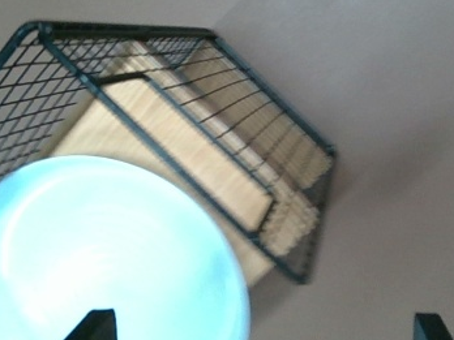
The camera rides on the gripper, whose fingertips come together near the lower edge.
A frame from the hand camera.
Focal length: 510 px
Operator: am i left of the plate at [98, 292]
Reply YES or NO.
Robot: NO.
Operator: If the end effector travels 5.5 cm straight along where it's pointed, does it stop short of the plate? Reply YES or NO.
Robot: YES.
